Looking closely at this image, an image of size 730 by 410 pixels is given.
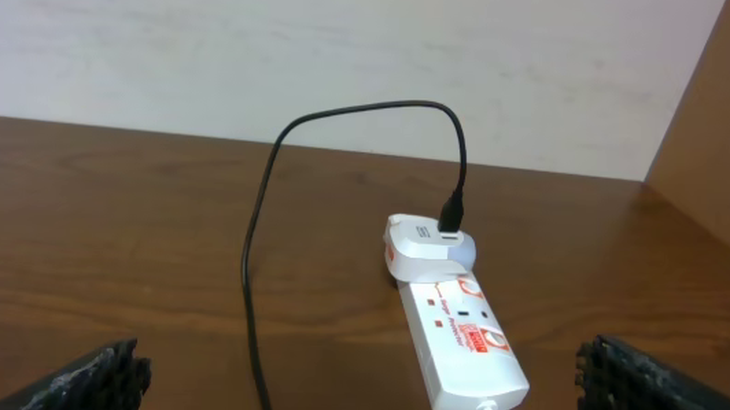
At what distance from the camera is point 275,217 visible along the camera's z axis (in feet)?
1.467

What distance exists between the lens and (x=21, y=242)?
1.185 feet

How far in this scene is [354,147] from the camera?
2.075ft

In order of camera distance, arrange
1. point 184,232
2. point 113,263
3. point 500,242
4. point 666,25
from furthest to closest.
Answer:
point 666,25, point 500,242, point 184,232, point 113,263

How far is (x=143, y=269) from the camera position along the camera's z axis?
0.353 metres

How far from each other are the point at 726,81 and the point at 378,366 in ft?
1.969

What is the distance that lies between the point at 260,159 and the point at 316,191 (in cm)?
10.2

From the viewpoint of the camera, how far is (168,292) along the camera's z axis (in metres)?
0.334

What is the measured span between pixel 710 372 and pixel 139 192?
1.746 ft

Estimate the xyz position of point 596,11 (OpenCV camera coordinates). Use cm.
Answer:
(29.6, -24.7, 58.2)

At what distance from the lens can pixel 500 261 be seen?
16.99 inches

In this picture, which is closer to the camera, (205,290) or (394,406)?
(394,406)

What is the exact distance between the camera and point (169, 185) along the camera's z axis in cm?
47.5

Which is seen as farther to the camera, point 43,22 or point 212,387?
point 43,22

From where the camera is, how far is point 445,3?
1.820 feet

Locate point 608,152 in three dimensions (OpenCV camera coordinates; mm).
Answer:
(370, -79, 687)

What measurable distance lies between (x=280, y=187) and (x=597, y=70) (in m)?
0.460

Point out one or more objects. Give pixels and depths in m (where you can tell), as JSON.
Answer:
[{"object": "white adapter", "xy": [427, 243], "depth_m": 0.337}, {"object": "charger cable", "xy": [247, 290]}, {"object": "socket", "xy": [467, 338], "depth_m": 0.301}]
